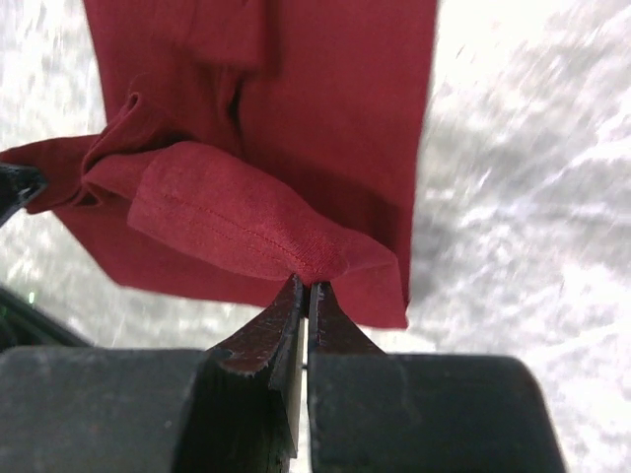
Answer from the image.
From the viewpoint of this photo, the maroon shirt at column 325, row 118 is 10 inches away.
The distance from the maroon shirt at column 325, row 118 to point column 164, row 168 is 4 inches.
The extra depth of point column 167, row 33 over point column 122, row 156 is 2 inches.
The front-to-back separation from point column 164, row 168 back to point column 536, row 371 is 4 inches.
